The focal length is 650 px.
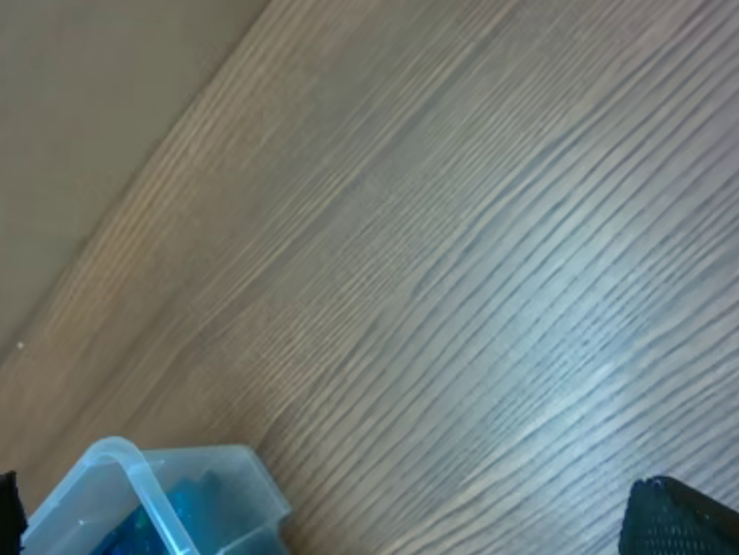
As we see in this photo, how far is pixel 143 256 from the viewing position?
1.847ft

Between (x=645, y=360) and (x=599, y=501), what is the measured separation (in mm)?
87

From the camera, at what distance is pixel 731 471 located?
368 millimetres

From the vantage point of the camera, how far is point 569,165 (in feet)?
1.365

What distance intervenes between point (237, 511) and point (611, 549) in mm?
238

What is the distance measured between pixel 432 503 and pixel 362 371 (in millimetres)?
100

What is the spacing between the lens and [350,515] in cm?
46.0

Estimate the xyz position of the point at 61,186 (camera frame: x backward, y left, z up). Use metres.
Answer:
(-0.534, 0.263, 0.078)

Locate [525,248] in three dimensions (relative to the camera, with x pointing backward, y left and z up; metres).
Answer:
(-0.424, -0.098, 0.019)

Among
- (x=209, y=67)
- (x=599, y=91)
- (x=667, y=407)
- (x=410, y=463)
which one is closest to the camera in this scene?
(x=667, y=407)

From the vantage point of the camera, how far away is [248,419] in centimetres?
50.3

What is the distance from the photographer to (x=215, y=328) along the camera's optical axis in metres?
0.523

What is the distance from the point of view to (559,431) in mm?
406

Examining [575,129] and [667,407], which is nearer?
[667,407]

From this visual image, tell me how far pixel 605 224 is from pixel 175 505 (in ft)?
1.006

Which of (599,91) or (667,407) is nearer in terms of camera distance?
(667,407)

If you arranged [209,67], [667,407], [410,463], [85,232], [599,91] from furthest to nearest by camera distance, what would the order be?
[85,232], [209,67], [410,463], [599,91], [667,407]

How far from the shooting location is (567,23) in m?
0.424

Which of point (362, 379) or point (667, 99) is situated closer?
point (667, 99)

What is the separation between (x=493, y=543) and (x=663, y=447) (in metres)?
0.120

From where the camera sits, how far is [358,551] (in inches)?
17.94

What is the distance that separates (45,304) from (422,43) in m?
0.429

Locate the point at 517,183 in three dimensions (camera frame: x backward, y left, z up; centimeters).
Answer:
(-42.9, -9.4, 6.0)
